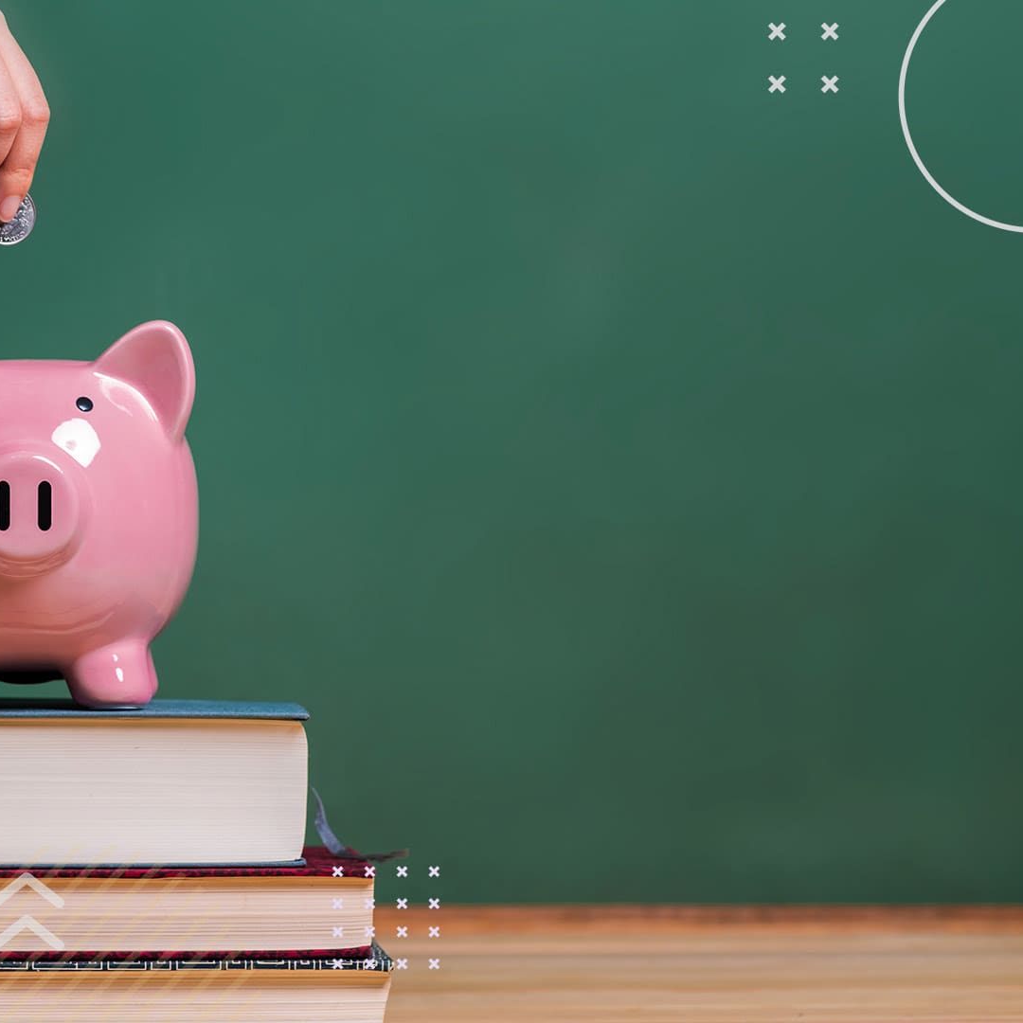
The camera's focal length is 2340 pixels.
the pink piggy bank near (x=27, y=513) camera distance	94.1cm.
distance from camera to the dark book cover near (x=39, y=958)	93.5cm.
